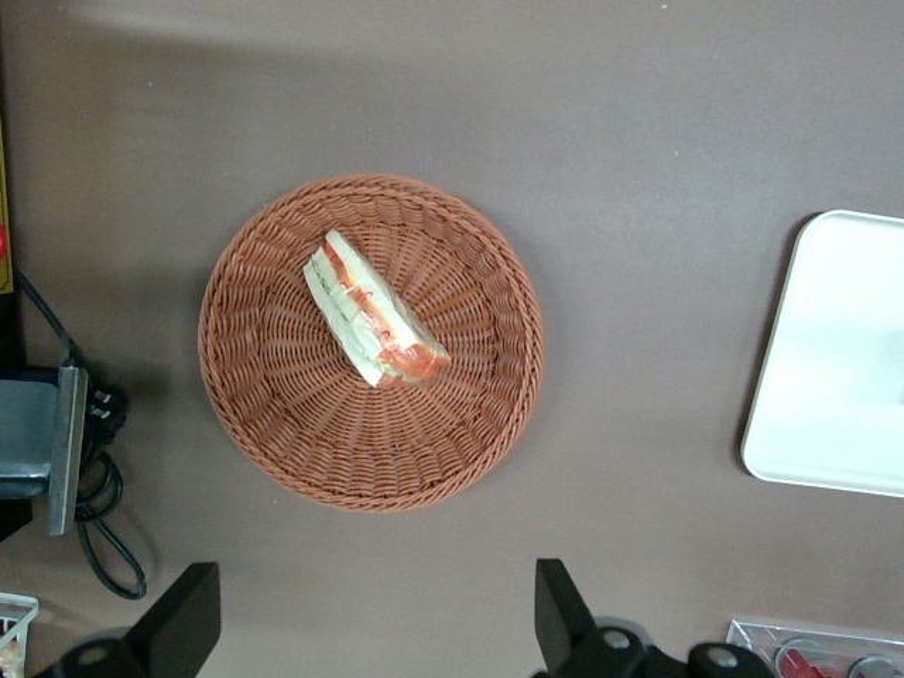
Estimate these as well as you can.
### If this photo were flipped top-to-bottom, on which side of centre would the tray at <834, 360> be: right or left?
right

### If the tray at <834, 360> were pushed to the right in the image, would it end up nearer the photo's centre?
no

